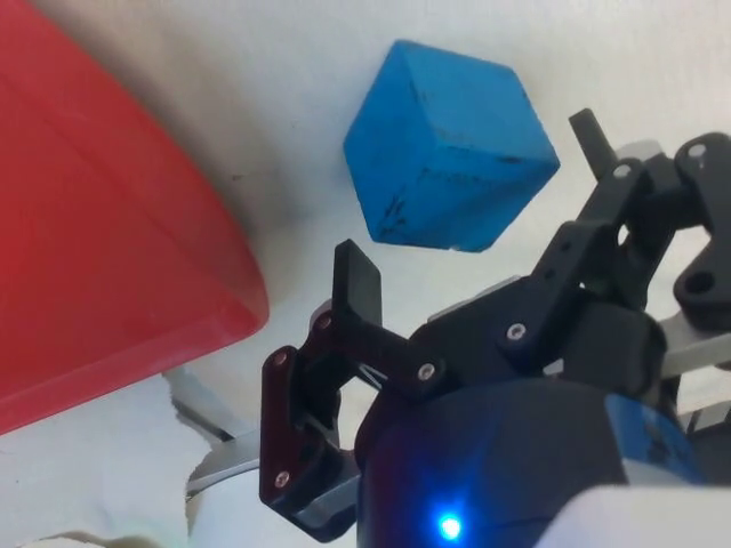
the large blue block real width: 7cm
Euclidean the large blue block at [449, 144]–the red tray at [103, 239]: 15cm
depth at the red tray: 28cm
